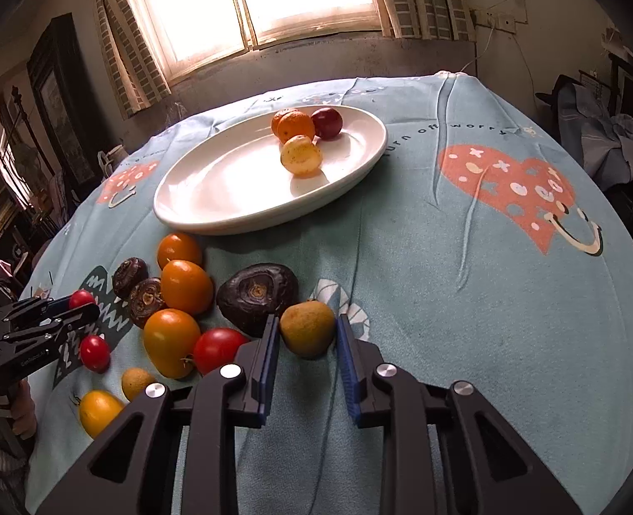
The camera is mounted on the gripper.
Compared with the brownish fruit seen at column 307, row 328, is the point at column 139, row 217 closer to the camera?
Nope
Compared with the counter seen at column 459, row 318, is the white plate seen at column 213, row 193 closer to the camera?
Nope
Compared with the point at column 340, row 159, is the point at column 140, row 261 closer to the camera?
Yep
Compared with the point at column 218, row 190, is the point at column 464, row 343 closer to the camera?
Yep
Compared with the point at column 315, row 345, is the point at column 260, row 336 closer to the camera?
Nope
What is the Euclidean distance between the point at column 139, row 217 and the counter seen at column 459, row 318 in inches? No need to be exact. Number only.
14
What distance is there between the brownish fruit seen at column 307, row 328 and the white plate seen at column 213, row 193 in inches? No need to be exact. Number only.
8
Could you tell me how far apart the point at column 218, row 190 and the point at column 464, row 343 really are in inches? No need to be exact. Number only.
10
